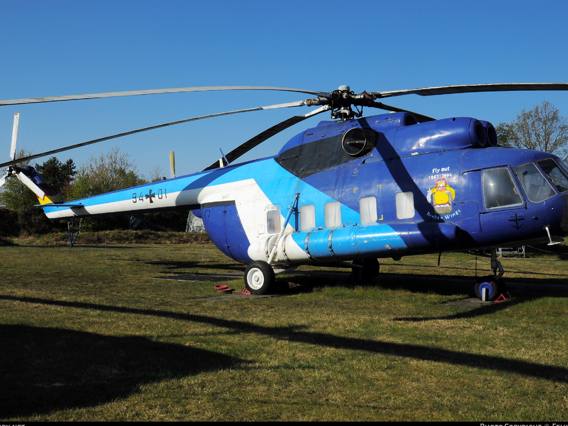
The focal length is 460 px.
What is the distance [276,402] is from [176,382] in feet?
4.41

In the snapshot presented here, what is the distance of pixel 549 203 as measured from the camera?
10.3 m

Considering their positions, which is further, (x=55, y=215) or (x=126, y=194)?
(x=55, y=215)

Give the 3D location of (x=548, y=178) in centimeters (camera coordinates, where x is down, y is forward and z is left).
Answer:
(-81, 1062, -612)

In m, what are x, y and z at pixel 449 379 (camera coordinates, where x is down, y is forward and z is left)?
(2.16, 5.98, -2.15)

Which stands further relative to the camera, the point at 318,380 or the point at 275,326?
the point at 275,326

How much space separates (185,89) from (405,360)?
7.04 meters

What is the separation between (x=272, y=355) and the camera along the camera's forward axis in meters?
7.01

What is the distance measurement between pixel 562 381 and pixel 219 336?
17.2 feet

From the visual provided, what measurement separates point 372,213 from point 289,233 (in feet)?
9.04

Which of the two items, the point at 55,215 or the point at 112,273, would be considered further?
the point at 55,215

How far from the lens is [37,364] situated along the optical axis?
6.34 meters

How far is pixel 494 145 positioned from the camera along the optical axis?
12256mm

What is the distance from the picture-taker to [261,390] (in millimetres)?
5521

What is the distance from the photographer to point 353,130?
13.1 metres

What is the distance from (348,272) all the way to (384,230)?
360 inches

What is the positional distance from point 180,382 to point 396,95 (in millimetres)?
8862

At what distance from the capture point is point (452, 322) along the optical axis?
9.57m

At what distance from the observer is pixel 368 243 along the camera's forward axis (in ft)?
38.8

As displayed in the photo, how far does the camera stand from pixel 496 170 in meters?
11.0

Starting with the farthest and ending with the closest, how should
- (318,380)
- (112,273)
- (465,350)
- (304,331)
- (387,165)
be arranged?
(112,273), (387,165), (304,331), (465,350), (318,380)

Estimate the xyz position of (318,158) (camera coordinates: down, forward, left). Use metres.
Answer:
(-1.64, 13.97, -1.03)

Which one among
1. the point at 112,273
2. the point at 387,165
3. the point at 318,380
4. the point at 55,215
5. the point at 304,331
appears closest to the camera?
the point at 318,380
